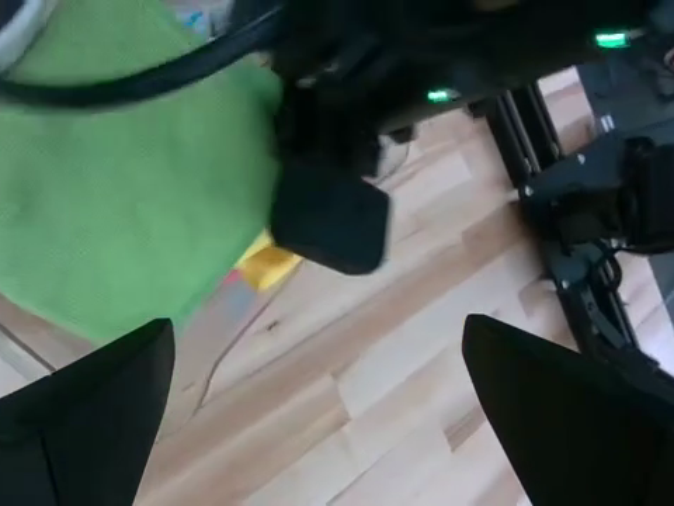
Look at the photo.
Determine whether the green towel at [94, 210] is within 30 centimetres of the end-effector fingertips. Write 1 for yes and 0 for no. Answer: 1
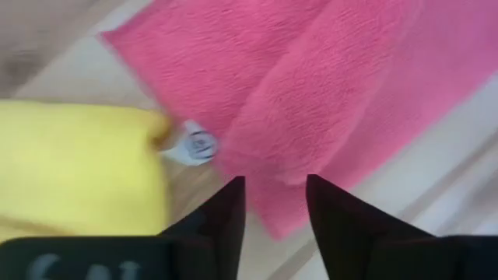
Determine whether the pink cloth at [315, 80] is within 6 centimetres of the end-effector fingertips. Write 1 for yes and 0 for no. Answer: 0
